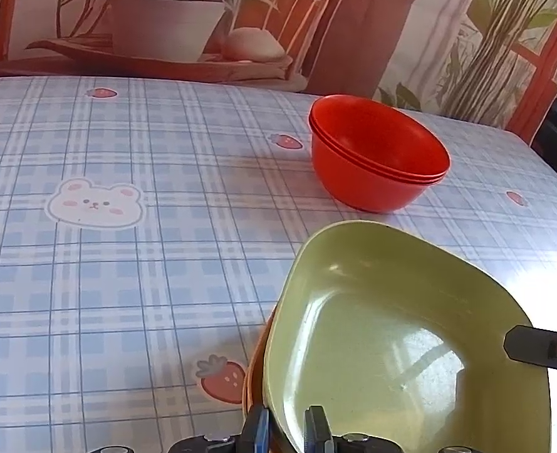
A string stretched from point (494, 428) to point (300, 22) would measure 0.557 metres.
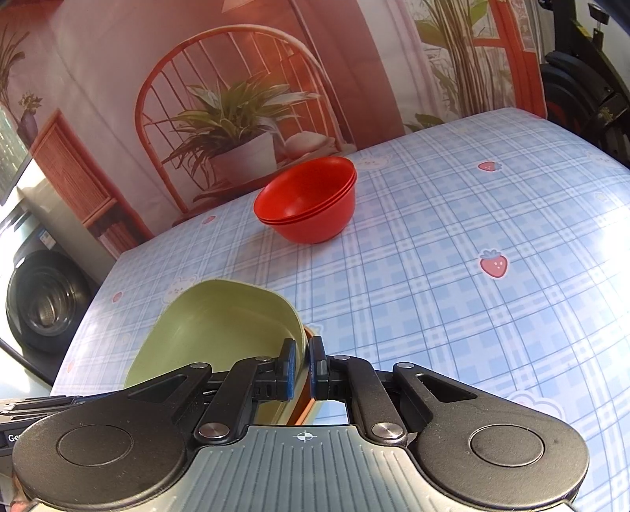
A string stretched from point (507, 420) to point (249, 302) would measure 0.170 metres.
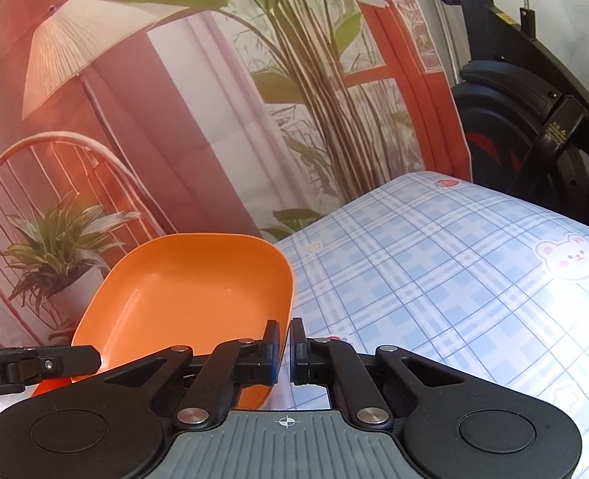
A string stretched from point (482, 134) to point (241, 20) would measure 0.492 metres.
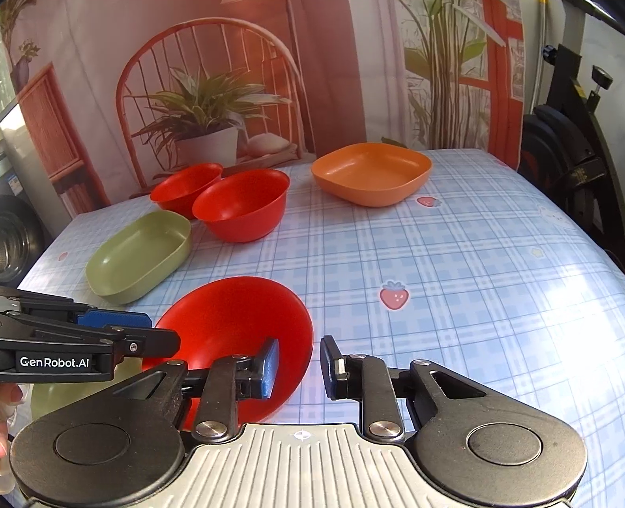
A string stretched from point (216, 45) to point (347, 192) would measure 0.411 metres.
